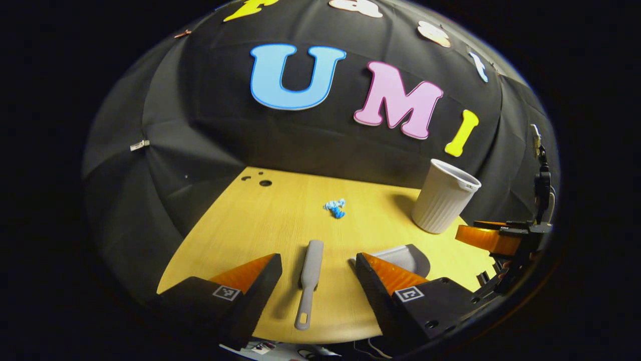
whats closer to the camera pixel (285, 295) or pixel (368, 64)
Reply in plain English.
Pixel (285, 295) is closer to the camera.
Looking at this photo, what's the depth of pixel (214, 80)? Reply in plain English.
40.1cm or so.
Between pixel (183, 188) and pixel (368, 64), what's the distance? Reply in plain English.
roughly 93.7cm
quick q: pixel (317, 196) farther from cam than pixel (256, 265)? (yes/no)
Yes.
